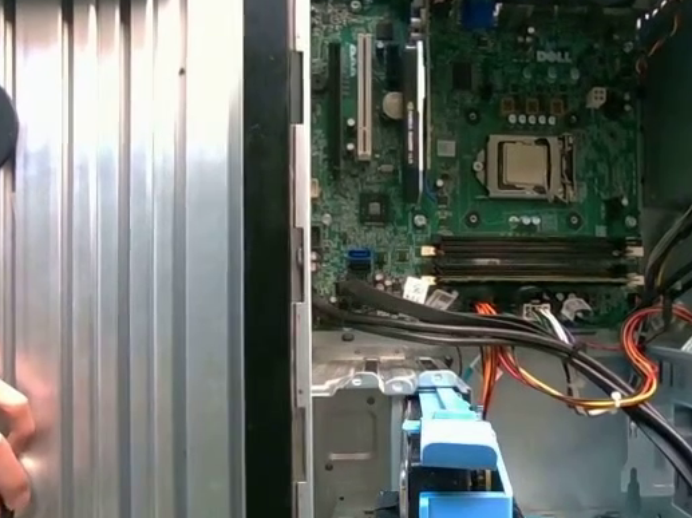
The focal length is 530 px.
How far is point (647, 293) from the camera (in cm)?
38.0
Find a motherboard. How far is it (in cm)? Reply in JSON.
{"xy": [477, 149], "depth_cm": 38.3}
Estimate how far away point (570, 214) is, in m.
0.388
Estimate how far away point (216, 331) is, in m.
0.384
